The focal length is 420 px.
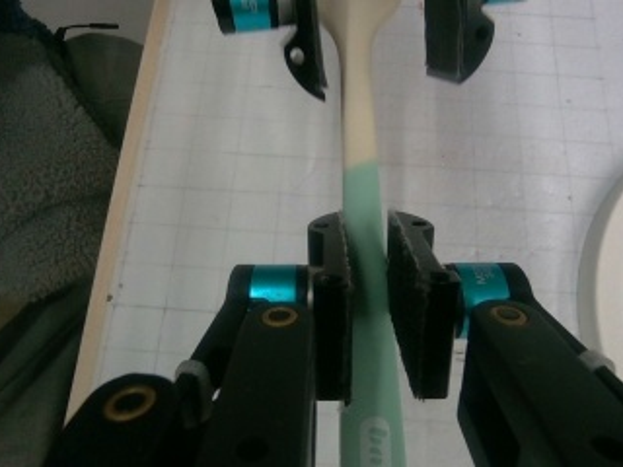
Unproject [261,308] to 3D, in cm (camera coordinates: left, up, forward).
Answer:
(0.8, -1.2, 6.9)

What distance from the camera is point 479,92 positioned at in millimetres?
220

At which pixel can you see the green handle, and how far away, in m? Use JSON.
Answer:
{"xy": [363, 209], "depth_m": 0.094}

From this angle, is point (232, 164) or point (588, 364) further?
point (232, 164)

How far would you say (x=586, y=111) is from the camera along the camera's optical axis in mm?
215

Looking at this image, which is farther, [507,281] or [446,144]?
[446,144]

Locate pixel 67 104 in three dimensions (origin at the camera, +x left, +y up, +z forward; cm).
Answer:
(14.4, 7.7, 25.3)

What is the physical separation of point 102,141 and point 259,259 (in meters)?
0.13

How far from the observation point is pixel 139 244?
0.20m

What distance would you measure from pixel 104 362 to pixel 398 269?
159mm

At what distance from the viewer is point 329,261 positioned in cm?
7.5

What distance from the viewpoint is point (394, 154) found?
0.695 feet

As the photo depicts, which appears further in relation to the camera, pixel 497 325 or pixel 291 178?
pixel 291 178

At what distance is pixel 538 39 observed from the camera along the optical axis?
0.23 metres

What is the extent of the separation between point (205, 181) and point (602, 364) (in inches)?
7.23

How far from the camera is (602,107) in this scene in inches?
8.50

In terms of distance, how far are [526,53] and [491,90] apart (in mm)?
32

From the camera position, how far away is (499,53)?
0.744 ft
